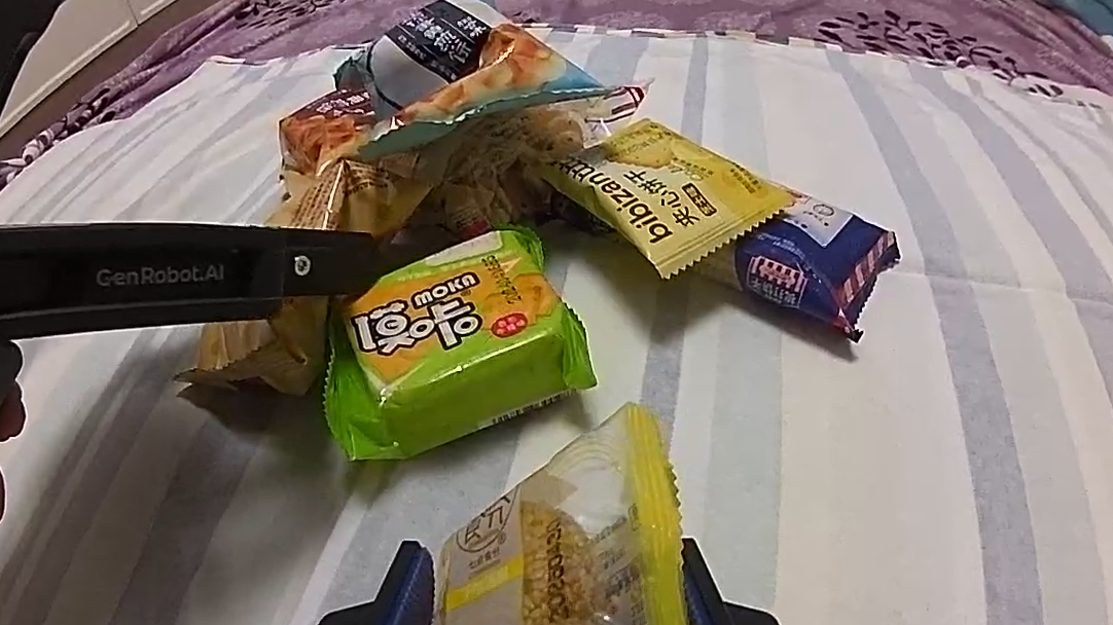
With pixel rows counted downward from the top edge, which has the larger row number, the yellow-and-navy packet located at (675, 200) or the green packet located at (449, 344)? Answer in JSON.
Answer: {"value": "the green packet"}
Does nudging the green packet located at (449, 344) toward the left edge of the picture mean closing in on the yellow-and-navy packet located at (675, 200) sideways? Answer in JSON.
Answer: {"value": "no"}
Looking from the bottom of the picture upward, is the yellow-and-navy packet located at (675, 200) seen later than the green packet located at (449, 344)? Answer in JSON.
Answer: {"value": "yes"}
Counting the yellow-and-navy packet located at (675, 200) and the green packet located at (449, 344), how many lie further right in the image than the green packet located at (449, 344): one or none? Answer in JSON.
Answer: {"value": "one"}
